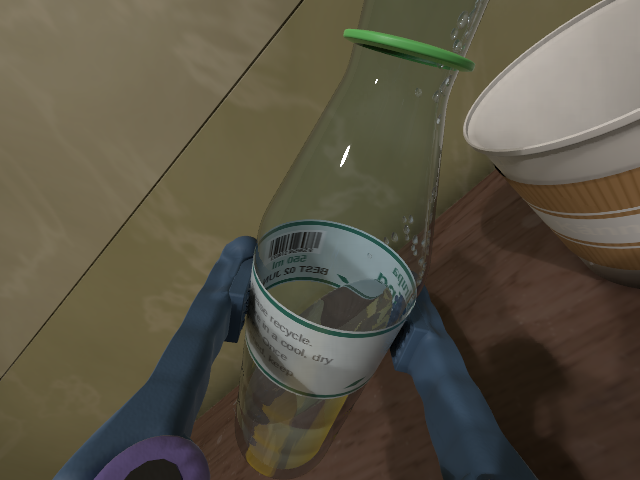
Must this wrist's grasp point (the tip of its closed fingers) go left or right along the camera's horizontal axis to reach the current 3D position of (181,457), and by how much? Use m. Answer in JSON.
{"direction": "left", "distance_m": 0.025}

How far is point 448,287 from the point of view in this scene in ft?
0.738

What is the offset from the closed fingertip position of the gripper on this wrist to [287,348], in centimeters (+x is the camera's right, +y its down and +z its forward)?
(-1.2, 1.6, -4.2)

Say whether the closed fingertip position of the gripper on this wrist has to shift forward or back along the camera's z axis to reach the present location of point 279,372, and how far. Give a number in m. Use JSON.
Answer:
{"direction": "back", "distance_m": 0.034}

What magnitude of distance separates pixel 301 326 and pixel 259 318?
0.020 m

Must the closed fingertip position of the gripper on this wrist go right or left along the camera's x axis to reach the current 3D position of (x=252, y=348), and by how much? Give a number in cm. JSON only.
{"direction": "left", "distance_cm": 2.8}

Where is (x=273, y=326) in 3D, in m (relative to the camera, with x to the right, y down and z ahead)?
(-0.015, 0.028, 0.091)

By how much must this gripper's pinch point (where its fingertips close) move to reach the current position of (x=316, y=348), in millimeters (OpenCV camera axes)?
(-3, 14, -47)

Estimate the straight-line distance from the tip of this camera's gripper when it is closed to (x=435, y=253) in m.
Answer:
0.163

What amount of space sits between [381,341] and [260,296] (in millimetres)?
42

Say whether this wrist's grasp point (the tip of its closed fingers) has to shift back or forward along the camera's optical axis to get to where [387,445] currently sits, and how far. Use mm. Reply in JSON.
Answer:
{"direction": "forward", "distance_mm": 47}

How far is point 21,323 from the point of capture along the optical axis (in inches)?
12.65

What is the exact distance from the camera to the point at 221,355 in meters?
0.374

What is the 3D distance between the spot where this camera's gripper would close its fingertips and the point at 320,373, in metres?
0.047

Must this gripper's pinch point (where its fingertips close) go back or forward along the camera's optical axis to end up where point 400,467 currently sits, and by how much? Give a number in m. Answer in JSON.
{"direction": "forward", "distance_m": 0.034}

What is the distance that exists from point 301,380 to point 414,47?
100 millimetres

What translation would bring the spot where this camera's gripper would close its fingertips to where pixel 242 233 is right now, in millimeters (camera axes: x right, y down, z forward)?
(-85, -27, 166)

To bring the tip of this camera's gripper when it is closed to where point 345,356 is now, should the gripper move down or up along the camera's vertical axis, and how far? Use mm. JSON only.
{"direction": "down", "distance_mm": 17}

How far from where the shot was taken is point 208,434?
34.5 cm

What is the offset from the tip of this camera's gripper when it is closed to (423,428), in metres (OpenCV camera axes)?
(0.062, 0.096, 0.038)
